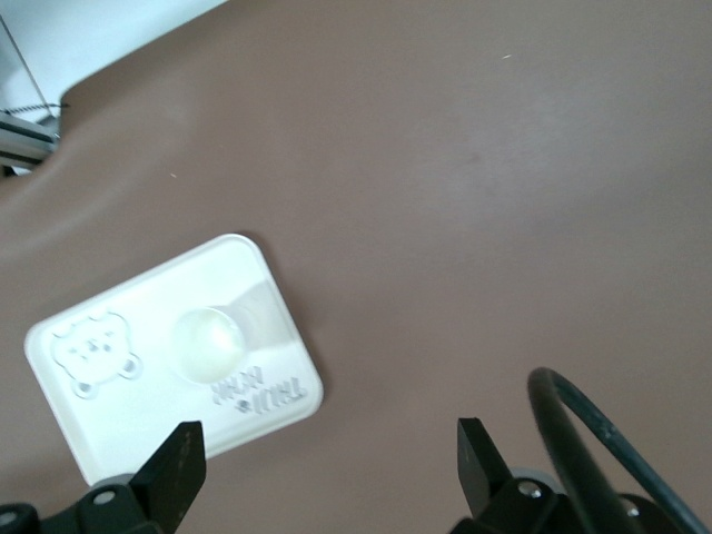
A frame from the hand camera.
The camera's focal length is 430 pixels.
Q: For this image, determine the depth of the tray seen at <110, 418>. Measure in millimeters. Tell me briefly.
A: Roughly 510 millimetres.
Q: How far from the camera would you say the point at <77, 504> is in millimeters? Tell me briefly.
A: 102 millimetres.
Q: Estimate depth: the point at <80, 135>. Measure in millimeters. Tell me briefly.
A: Close to 491 millimetres.
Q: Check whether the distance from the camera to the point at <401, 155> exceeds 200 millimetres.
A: yes
